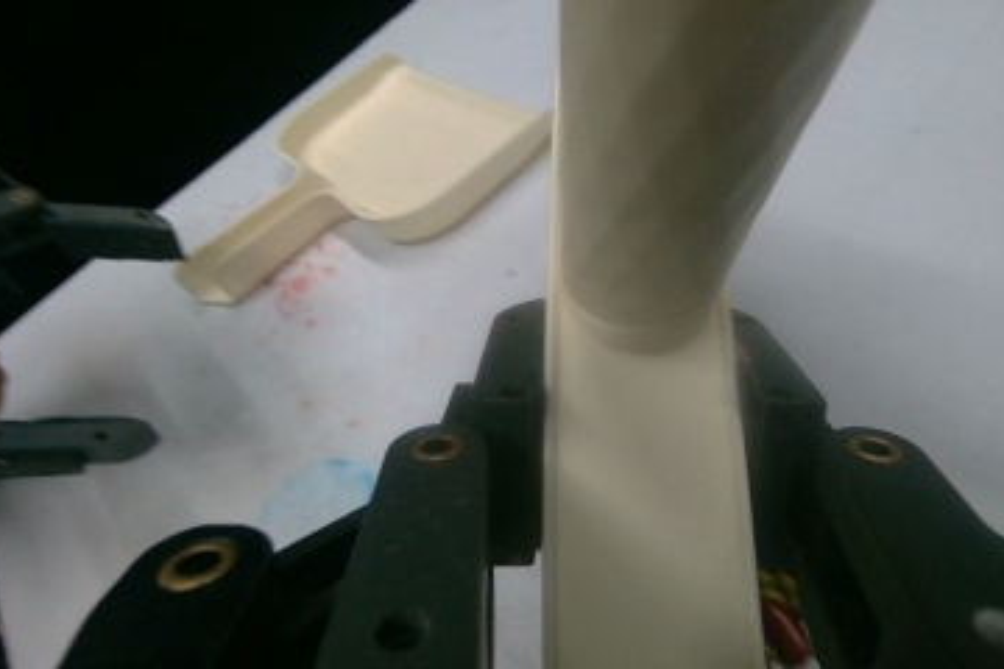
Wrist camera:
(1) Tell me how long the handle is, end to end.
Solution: around 8.3 cm
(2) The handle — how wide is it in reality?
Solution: around 2.8 cm
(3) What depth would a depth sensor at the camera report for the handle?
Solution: around 29.2 cm
